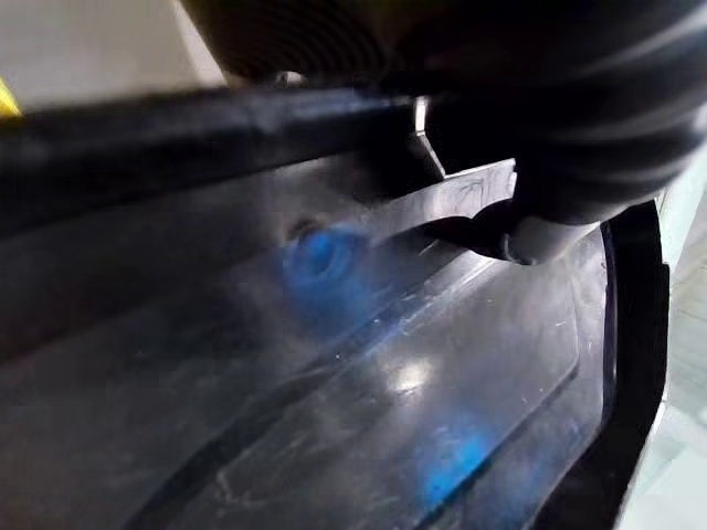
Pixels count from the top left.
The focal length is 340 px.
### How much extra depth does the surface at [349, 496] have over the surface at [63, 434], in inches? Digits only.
1.5

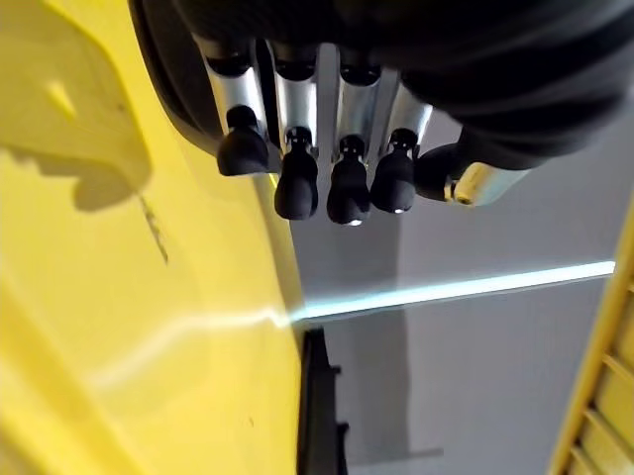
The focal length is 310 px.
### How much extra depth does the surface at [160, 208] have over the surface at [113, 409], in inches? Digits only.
1.8

